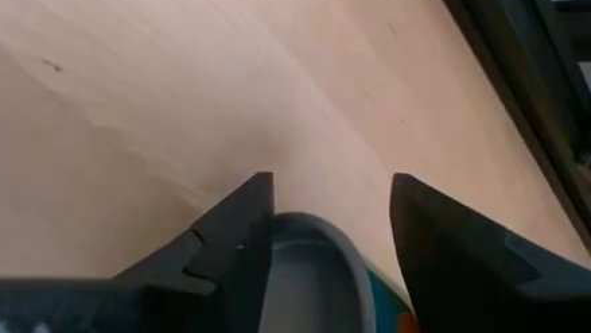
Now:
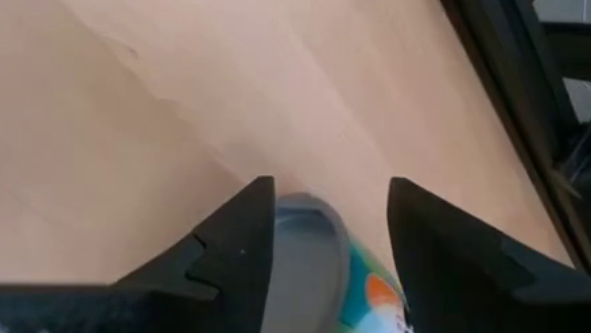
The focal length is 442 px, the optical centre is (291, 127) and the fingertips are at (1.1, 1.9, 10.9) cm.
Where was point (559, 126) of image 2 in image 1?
[578, 112]
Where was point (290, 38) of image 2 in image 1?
[258, 31]
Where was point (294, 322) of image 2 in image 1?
out of view
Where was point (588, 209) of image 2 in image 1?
out of view
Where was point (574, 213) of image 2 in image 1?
out of view
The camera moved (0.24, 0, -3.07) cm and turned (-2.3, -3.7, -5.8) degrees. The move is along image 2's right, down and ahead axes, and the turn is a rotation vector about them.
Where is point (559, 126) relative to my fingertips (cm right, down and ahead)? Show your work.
Same point in image 1: (578, 112)
Lens distortion: small
Corrected for the turn = (578, 112) rotated by (2.3, 3.7, 5.8) degrees = (622, 125)
Shift in x = 622 - 559 = 63 px
Pixels from centre = 622 - 291 = 331 px
Depth = (focal length × move right - pixels from centre × move ahead) / shift = (442 × 0.24 - 331 × (-3.07)) / 63 = (106.08 - (-1016.17)) / 63 = 1122.25 / 63 = 17.8 cm
Right of the camera ≈ 10.9 cm
Down from the camera ≈ -0.1 cm
From the fingertips = (right, down, depth) - fingertips = (10.9, -0.1, 17.8) - (1.1, 1.9, 10.9) = (9.8, -2.0, 6.9) cm
Between the fingers? no
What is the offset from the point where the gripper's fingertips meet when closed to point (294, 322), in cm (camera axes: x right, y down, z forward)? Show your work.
Same point in image 1: out of view, so can't triangulate
Estimated depth ≈ 12.7 cm
Right of the camera = (x - centre x) × depth / focal length = (294 - 291) × 12.7 / 442 = 0.1 cm
Down from the camera = (y - centre y) × depth / focal length = (322 - 127) × 12.7 / 442 = 5.6 cm
From the fingertips = (right, down, depth) - fingertips = (0.1, 5.6, 12.7) - (1.1, 1.9, 10.9) = (-1.0, 3.7, 1.8) cm
Between the fingers? no
